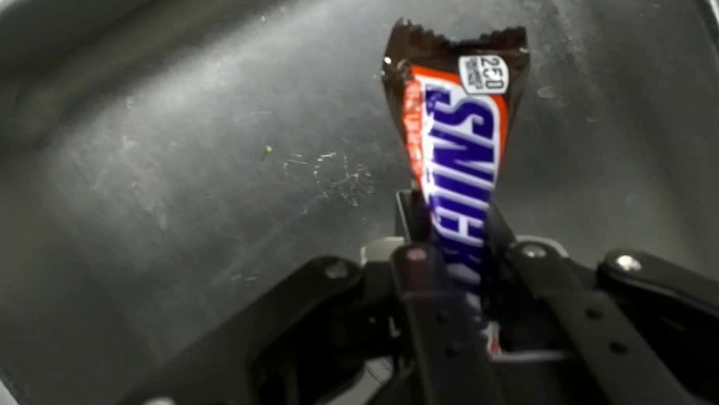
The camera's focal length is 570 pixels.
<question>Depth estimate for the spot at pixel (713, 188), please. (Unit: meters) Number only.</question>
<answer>0.33</answer>
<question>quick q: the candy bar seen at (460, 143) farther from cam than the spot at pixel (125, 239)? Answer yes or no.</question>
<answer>No</answer>
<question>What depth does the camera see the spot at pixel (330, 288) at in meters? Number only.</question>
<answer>0.12</answer>
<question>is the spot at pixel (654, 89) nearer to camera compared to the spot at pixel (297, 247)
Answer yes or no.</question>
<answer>Yes</answer>
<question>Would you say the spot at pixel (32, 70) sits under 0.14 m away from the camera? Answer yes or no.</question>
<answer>No</answer>
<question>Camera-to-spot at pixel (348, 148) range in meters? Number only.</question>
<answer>0.36</answer>
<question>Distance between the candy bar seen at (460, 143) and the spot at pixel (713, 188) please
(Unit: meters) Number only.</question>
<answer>0.25</answer>
